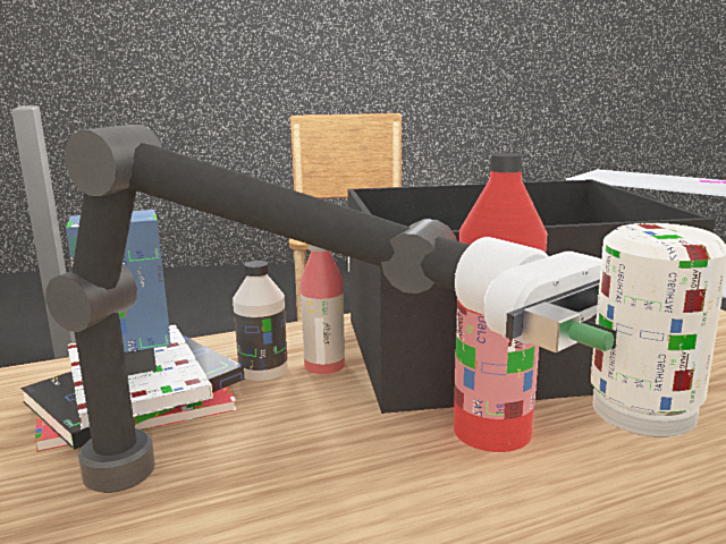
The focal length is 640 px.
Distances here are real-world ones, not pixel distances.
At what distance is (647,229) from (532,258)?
0.091 meters

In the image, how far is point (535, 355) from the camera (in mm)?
669

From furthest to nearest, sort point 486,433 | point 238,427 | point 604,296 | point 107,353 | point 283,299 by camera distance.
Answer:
1. point 283,299
2. point 238,427
3. point 486,433
4. point 107,353
5. point 604,296

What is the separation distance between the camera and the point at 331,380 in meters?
0.849

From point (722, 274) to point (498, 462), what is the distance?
363 millimetres

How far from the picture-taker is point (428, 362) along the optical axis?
0.752 meters

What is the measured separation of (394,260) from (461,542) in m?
0.252

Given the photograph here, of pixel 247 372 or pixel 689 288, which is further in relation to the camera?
pixel 247 372

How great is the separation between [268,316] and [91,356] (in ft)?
0.878

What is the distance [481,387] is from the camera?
0.666 metres

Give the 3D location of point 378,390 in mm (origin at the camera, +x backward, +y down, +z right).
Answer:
(-778, 145, 19)

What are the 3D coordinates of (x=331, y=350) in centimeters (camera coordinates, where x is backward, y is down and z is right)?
(-85.8, 10.6, -4.2)

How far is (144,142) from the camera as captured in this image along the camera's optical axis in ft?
1.762

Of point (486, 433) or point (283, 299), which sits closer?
point (486, 433)

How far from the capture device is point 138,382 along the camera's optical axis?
2.429ft

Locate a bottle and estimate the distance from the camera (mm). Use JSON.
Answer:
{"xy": [484, 353], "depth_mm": 653}

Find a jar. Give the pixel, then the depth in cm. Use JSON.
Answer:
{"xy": [657, 326], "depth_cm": 37.0}

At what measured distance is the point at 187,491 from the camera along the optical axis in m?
0.627

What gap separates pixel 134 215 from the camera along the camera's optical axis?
0.742 meters
